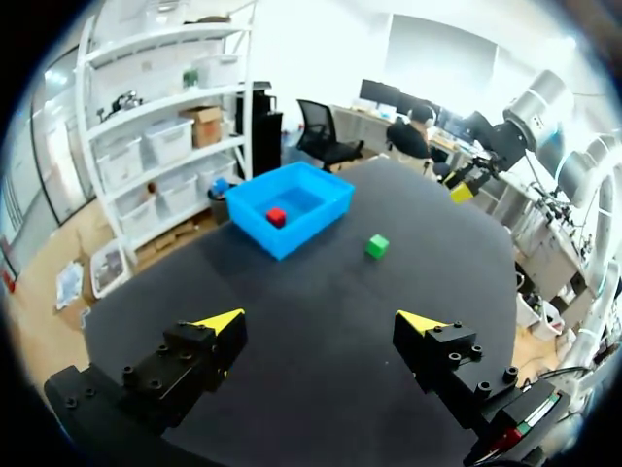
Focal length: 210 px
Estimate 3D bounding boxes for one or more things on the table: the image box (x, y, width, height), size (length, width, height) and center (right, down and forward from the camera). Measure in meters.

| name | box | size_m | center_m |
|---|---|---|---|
| green cube | [365, 234, 25, 26] | [0.036, 0.033, 0.027] | [0.130, 0.029, 0.386] |

